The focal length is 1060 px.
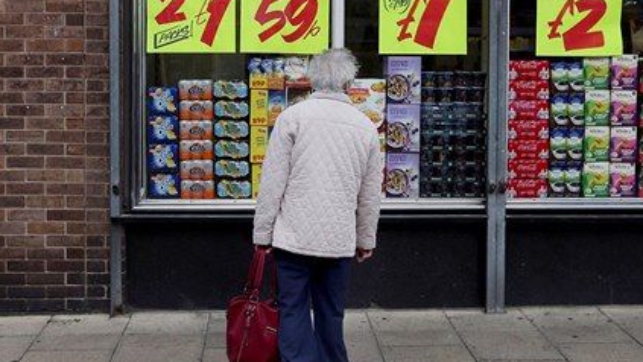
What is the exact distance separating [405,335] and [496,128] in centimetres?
154

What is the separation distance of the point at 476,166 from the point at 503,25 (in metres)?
0.98

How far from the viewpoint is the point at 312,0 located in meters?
7.04

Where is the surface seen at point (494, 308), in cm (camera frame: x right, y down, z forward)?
(116, 85, 711)

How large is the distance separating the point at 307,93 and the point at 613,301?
8.30 ft

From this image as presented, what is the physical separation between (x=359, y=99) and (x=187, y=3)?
4.36ft

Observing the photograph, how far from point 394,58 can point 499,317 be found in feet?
6.15

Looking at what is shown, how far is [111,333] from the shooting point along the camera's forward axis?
663cm

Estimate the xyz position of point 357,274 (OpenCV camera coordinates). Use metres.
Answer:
(0.25, 0.63, 7.11)

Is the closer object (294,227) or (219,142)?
(294,227)

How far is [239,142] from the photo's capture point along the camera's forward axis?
7.26 metres

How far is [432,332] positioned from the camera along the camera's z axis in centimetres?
667

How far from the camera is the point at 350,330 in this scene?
6703 millimetres

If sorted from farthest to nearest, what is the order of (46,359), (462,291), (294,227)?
(462,291) > (46,359) > (294,227)

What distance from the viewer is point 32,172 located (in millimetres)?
6902

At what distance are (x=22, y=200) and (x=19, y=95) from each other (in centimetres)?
68

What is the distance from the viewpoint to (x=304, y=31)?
7053 millimetres

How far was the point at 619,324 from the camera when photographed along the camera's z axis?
683cm

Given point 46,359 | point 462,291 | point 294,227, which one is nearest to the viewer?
point 294,227

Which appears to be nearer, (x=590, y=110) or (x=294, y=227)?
(x=294, y=227)

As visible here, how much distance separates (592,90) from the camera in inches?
290

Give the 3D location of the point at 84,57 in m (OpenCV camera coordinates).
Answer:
(-1.54, -0.81, 6.86)
